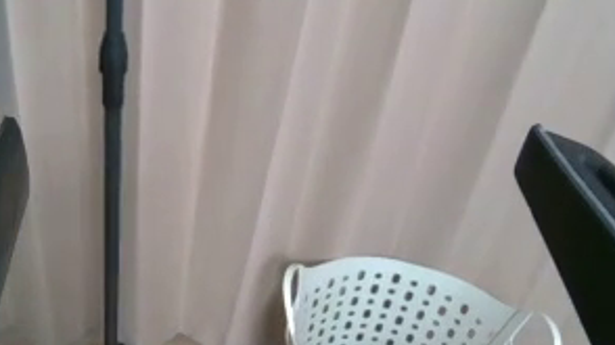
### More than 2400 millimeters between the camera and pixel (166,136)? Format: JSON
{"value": false}

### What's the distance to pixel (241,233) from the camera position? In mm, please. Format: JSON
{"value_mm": 1229}

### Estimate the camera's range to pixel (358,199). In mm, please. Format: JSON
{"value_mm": 1217}

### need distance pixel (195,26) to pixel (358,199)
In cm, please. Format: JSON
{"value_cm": 43.0}

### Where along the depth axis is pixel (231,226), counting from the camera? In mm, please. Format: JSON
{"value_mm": 1233}

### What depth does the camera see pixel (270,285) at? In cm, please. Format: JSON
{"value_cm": 134.6}

